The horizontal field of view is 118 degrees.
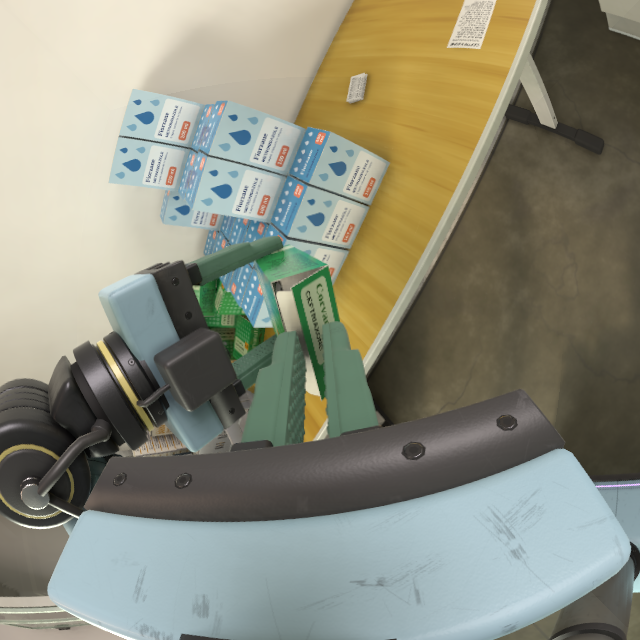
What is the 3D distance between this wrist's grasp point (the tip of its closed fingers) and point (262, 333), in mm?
459

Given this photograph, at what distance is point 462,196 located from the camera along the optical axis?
30.0 cm

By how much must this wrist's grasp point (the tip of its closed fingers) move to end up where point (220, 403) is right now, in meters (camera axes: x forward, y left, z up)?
(0.034, 0.060, -0.041)

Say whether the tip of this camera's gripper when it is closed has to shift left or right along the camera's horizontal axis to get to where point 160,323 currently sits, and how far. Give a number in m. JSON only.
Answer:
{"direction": "left", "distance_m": 0.082}

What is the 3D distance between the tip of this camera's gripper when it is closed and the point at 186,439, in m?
0.101

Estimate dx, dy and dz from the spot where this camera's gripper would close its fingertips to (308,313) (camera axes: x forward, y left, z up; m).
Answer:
(-0.002, 0.003, 0.015)

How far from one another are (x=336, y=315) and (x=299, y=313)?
3.2cm

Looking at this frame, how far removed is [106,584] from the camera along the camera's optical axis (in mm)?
33

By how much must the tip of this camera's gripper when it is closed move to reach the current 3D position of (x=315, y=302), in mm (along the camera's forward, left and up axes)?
(2, -1, 21)

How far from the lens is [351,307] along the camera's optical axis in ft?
1.388

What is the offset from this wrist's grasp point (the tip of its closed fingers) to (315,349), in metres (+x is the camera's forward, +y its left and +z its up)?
(0.005, -0.001, -0.003)

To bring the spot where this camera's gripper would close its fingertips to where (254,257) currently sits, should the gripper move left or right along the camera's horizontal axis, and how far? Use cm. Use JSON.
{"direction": "left", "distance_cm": 4.3}

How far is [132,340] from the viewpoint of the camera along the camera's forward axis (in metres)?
0.140

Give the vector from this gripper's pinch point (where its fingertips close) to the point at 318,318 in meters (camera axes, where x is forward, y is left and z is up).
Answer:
(0.005, -0.002, 0.013)

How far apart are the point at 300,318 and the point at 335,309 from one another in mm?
30

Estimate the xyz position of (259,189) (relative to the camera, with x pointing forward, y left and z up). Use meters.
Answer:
(0.353, 0.074, 0.160)

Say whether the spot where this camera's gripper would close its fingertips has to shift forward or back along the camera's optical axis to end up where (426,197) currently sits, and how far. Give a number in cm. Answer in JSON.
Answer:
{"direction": "forward", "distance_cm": 17.5}

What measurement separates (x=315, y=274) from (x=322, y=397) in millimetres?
67

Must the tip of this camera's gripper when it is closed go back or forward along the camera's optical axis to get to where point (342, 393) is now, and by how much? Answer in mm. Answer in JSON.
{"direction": "back", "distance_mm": 56}

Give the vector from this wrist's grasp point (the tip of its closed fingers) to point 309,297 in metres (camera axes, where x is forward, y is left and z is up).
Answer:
(-0.002, 0.002, 0.023)
